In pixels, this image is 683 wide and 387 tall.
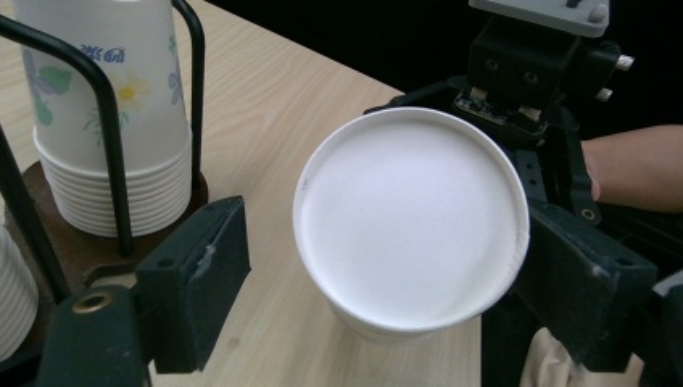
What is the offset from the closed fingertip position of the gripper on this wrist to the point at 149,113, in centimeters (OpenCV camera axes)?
(-9.9, -4.4, 4.7)

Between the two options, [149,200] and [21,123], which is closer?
[149,200]

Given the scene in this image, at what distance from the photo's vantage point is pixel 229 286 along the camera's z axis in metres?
0.083

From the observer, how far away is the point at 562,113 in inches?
7.30

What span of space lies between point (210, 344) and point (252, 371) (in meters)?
0.132

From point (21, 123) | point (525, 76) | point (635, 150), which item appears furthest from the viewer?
point (635, 150)

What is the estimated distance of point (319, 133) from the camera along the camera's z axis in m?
0.359

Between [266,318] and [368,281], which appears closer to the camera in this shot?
[368,281]

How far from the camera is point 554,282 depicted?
74mm

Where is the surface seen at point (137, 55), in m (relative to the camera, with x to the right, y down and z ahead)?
(-0.084, -0.057, 0.142)

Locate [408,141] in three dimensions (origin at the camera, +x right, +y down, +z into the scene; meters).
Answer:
(0.016, -0.013, 0.084)

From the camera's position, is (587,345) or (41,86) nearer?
(587,345)

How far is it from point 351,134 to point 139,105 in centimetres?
11.8

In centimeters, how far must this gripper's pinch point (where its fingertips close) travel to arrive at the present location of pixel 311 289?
13.5

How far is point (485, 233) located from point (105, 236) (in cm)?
20.6

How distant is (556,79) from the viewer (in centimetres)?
15.9

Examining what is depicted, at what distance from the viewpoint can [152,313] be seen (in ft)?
0.209

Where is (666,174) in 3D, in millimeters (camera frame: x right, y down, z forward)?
(278, -16, 297)

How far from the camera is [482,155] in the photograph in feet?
0.261

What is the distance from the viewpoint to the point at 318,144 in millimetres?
346

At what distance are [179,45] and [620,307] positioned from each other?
1.453 feet

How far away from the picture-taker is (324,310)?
0.225m

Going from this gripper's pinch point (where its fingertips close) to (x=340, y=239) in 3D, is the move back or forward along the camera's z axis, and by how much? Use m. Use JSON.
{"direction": "back", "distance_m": 0.032}

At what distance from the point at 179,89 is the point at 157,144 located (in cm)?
3.0

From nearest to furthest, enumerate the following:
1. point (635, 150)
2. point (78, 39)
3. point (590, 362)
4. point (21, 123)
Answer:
point (590, 362) → point (78, 39) → point (21, 123) → point (635, 150)

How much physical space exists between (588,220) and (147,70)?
19.7 cm

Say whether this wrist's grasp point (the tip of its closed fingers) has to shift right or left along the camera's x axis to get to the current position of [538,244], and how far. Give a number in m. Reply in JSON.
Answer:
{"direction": "right", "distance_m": 0.035}
